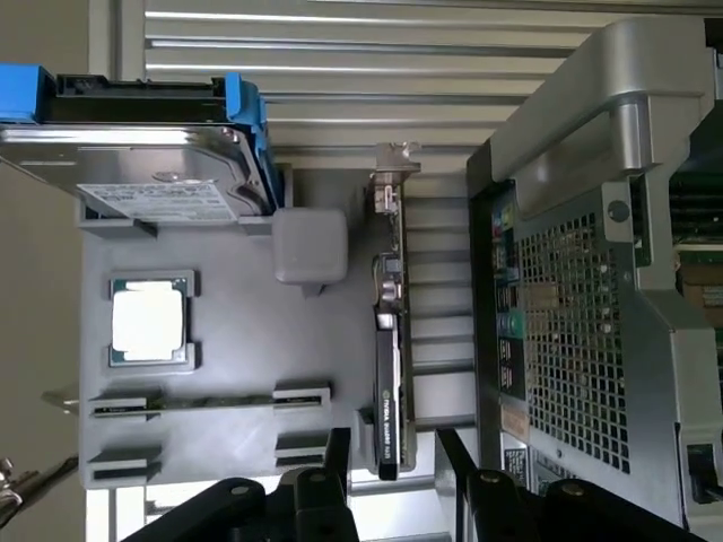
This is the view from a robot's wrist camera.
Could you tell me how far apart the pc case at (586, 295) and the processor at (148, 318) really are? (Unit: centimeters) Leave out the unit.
24.9

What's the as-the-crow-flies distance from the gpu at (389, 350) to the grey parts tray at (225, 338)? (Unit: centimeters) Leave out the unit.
12.4

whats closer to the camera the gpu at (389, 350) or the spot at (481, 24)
gpu at (389, 350)

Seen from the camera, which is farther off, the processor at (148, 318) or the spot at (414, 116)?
spot at (414, 116)

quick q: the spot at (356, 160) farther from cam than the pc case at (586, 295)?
Yes

